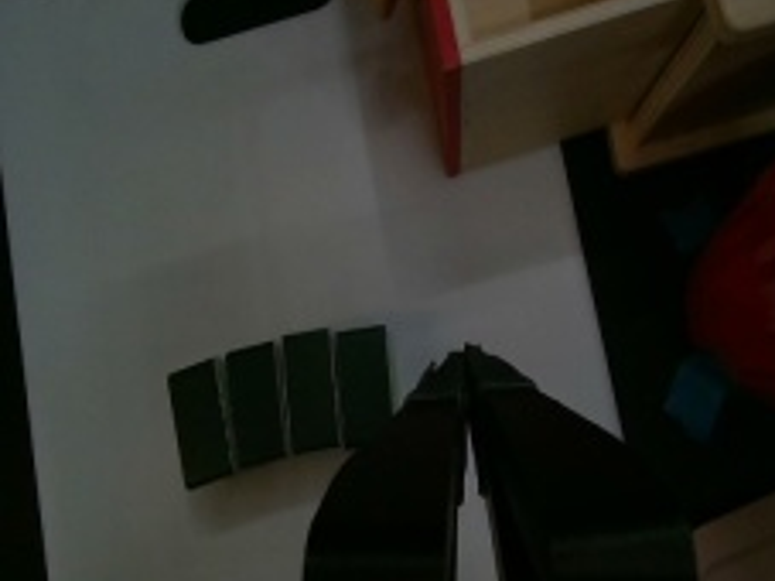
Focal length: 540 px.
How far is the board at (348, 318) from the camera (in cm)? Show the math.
Physical size ≈ 27.6 cm
Opposite edges: (26, 356), (589, 290)
Size in pixels = √((589 - 26)² + (356 - 290)²) = 567 px
Depth = focal length · physical size / size in pixels = 540 · 27.6 / 567 = 26.3 cm
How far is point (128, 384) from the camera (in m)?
0.256
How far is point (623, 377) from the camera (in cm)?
26.3
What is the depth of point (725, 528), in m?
0.251
